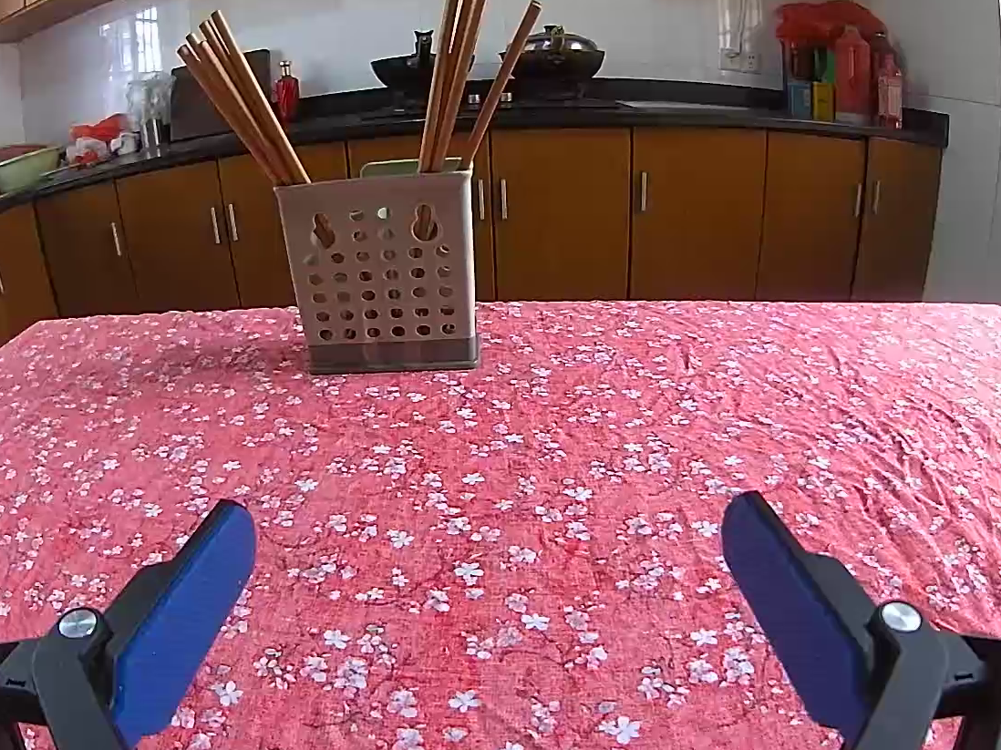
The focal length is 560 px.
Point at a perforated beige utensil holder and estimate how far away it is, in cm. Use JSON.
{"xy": [382, 251], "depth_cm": 36.9}
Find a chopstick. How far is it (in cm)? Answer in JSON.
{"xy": [499, 87], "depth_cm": 31.2}
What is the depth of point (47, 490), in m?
0.268
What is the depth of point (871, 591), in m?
0.191
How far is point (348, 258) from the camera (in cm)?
37.0
